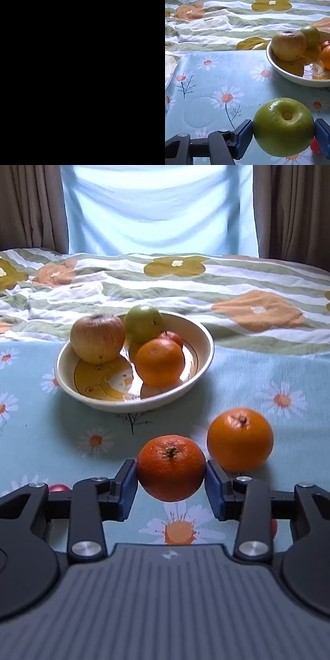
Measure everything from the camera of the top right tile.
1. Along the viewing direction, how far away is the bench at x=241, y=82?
Somewhere near 37.4 centimetres.
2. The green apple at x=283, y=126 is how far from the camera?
I'd estimate 12.8 centimetres.
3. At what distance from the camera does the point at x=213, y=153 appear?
The camera is 8.5 centimetres from the point at x=213, y=153.
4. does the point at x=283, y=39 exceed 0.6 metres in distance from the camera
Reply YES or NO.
NO.
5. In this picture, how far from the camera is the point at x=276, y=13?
The depth is 106.9 centimetres.
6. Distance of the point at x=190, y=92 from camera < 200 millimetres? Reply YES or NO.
NO.
